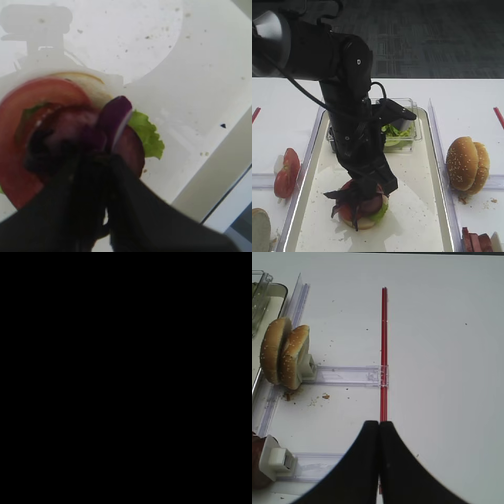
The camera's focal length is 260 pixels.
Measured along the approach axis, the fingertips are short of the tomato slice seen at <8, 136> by 21 mm.
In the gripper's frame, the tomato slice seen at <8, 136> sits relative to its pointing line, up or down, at 9 mm up.
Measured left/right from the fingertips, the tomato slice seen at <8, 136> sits 45 mm left.
